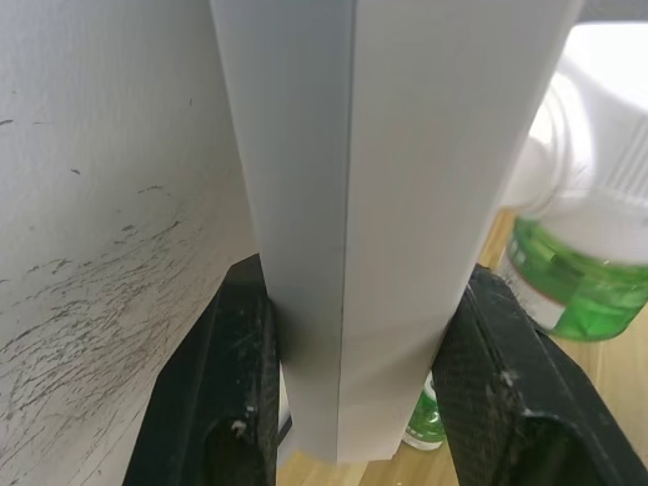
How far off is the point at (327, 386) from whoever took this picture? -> 8.5 cm
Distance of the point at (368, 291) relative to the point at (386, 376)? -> 2.4 cm
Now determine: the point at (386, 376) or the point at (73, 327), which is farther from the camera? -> the point at (73, 327)
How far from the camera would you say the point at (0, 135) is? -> 9.1 cm
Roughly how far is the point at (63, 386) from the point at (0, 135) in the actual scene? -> 8.1 cm
